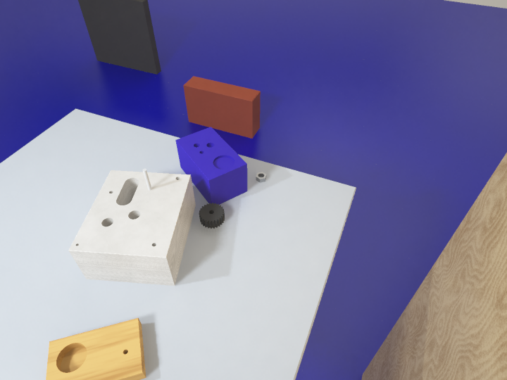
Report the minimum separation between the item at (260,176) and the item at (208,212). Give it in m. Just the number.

0.11

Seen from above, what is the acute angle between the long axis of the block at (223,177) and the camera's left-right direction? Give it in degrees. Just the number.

56

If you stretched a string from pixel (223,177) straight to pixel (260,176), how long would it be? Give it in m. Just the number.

0.12

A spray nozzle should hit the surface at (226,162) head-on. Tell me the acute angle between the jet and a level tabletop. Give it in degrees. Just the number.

90

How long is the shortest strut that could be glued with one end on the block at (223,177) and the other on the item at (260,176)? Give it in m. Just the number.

0.03

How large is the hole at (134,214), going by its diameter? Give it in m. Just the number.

0.02

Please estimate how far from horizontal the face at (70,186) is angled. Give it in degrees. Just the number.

0

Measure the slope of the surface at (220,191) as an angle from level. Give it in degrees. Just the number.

90

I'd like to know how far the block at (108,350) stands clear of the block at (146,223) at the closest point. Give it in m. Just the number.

0.06

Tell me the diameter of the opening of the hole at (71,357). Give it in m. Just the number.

0.04

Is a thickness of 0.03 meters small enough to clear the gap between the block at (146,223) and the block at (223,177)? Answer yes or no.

No.

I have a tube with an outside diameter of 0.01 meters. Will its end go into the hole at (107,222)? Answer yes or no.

Yes.

